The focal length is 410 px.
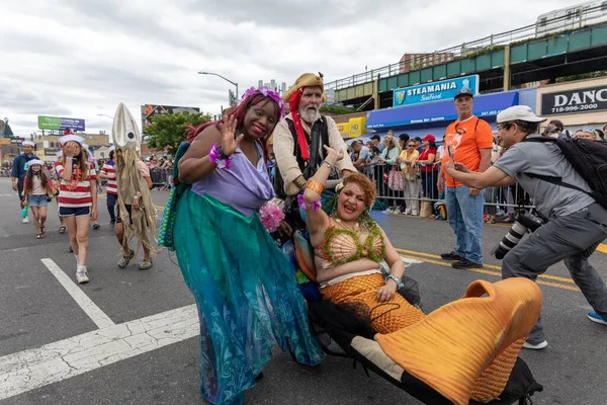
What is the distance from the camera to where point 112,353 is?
3.04 meters

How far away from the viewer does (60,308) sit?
4086 millimetres

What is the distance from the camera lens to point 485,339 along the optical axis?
1.65 metres

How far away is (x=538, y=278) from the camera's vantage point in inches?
177

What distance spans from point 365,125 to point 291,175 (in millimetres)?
28127

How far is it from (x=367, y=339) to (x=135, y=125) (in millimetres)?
4907

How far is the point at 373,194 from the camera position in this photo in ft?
9.45

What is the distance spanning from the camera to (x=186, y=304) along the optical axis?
4.13m

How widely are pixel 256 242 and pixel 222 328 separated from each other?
520mm

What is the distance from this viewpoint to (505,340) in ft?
5.55

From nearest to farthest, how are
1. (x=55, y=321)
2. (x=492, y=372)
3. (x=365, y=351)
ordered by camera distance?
(x=492, y=372) < (x=365, y=351) < (x=55, y=321)

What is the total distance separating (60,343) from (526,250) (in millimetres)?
3653

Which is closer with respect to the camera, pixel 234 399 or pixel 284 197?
pixel 234 399

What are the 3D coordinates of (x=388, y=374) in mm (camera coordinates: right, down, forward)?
(412, 827, 1959)

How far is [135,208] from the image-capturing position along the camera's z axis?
5.58 metres

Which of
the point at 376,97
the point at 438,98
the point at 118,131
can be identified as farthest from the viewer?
the point at 376,97

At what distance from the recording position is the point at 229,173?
232 centimetres

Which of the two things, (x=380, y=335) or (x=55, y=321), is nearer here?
(x=380, y=335)

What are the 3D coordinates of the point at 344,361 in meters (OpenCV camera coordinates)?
(0.29, 1.13, 2.87)

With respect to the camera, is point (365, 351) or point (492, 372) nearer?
point (492, 372)

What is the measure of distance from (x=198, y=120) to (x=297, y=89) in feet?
138

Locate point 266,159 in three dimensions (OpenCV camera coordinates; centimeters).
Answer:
(-25, -29, 270)

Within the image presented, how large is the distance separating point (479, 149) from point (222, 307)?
3887 millimetres
